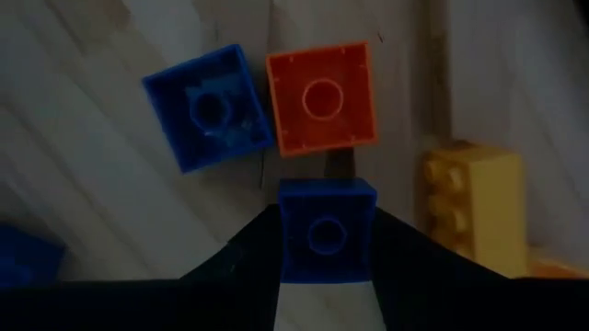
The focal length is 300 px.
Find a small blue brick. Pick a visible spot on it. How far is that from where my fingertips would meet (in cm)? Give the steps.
Where the fingertips would meet: at (327, 218), depth ≈ 10.9 cm
Small blue brick: at (201, 92), depth ≈ 10.3 cm
Forward = object depth − fingertip depth = 10.3 − 10.9 = -0.6 cm
Right of the fingertips ≈ -4.4 cm
Down from the fingertips ≈ -4.4 cm
Distance = √(forward² + right² + down²) = √((-0.6)² + (-4.4)² + (-4.4)²) = 6.3 cm
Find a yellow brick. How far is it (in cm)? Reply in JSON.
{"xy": [473, 173], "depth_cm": 10.9}
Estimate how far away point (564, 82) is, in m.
0.134
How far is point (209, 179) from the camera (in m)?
0.139
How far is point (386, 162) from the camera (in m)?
0.138
